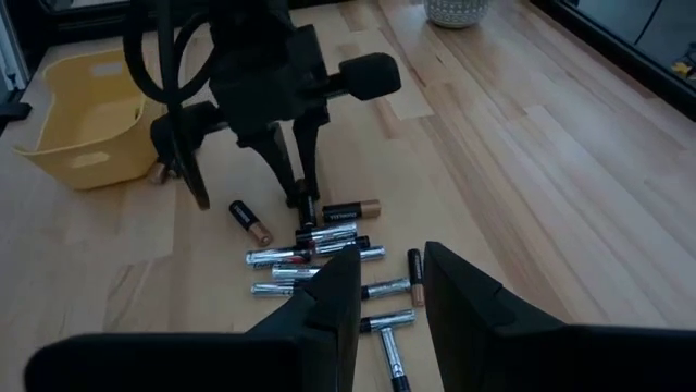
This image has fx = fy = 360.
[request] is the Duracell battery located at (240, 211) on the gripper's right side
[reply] no
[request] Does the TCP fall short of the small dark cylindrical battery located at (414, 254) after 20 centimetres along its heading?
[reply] no
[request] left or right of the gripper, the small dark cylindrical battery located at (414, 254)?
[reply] right
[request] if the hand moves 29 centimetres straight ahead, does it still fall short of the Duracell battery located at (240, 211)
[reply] no
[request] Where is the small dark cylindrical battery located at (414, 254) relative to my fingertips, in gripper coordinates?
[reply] right 3.7 centimetres, down 8.0 centimetres and forward 14.3 centimetres
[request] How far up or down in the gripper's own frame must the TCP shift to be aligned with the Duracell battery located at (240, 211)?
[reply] down 5.9 centimetres
